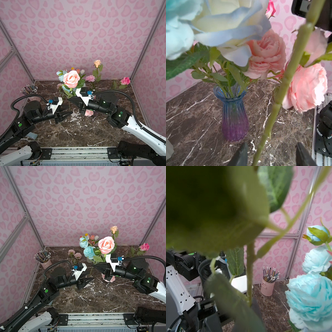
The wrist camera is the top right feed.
**Compute the depth of the point at (x=224, y=95) in camera coordinates. Report lengths in cm. Just the number.**
34.4

**Compute the depth of the point at (x=288, y=27) in camera coordinates. Report lengths in cm. Just the number.**
62.2

**Compute the depth of the point at (x=329, y=144) in camera coordinates. Report lengths in cm. Just the number.**
39.8

**Compute the depth of the point at (x=185, y=87) in camera coordinates. Report lengths in cm. Just the number.**
74.4

